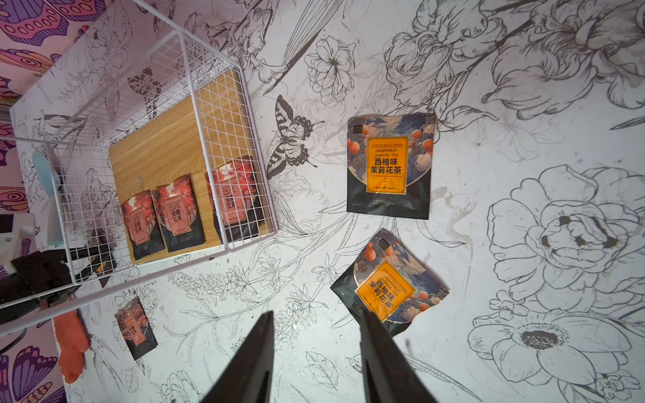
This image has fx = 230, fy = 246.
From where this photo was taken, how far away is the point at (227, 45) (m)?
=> 0.284 m
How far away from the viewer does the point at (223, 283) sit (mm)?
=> 319 mm
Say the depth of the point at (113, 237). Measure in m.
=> 0.419 m
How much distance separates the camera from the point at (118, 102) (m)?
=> 0.382 m
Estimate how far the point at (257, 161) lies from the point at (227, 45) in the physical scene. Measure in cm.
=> 14.4 cm
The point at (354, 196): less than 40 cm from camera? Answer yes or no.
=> Yes
